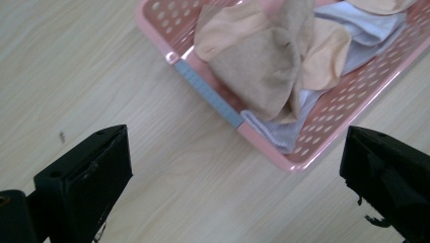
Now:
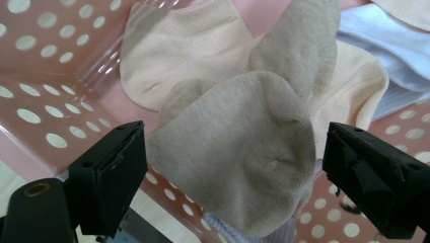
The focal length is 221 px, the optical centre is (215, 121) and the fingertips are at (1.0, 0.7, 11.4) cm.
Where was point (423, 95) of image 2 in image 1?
[379, 50]
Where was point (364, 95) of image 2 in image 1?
[338, 49]
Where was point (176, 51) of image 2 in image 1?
[225, 29]
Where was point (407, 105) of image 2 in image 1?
[371, 58]
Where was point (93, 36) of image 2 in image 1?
[183, 20]
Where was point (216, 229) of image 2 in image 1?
[248, 122]
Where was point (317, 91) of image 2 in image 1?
[305, 40]
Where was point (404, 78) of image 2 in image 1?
[363, 39]
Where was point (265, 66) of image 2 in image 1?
[274, 26]
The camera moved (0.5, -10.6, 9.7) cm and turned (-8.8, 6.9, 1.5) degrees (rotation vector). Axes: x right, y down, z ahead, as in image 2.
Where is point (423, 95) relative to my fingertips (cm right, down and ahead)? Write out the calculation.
In image 1: (379, 50)
Lens distortion: small
Without the rotation = (379, 50) rotated by (8.8, -6.9, -1.5) degrees = (347, 14)
Shift in y = 14 - 95 = -81 px
Pixels from centre = 14 - 121 = -107 px
Depth = (focal length × move down - pixels from centre × move ahead) / shift = (221 × (-10.6) - (-107) × 9.7) / (-81) = (-2342.6 - (-1037.9)) / (-81) = -1304.7 / (-81) = 16.1 cm
Right of the camera = (x - centre x) × depth / focal length = (423 - 215) × 16.1 / 221 = 15.2 cm
Down from the camera = (y - centre y) × depth / focal length = (95 - 121) × 16.1 / 221 = -1.9 cm
From the fingertips = (right, down, depth) - fingertips = (15.2, -1.9, 16.1) - (1.0, 0.7, 11.4) = (14.2, -2.6, 4.7) cm
If I closed now, would that point be between the fingertips? no
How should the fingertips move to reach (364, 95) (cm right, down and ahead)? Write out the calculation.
In image 1: (338, 49)
Lens distortion: small
Without the rotation = (338, 49) rotated by (8.8, -6.9, -1.5) degrees = (309, 12)
Shift in y = 12 - 95 = -83 px
Pixels from centre = 12 - 121 = -109 px
Depth = (focal length × move down - pixels from centre × move ahead) / shift = (221 × (-10.6) - (-109) × 9.7) / (-83) = (-2342.6 - (-1057.3)) / (-83) = -1285.3 / (-83) = 15.5 cm
Right of the camera = (x - centre x) × depth / focal length = (364 - 215) × 15.5 / 221 = 10.5 cm
Down from the camera = (y - centre y) × depth / focal length = (95 - 121) × 15.5 / 221 = -1.8 cm
From the fingertips = (right, down, depth) - fingertips = (10.5, -1.8, 15.5) - (1.0, 0.7, 11.4) = (9.5, -2.5, 4.1) cm
If I closed now, would that point be between the fingertips? no
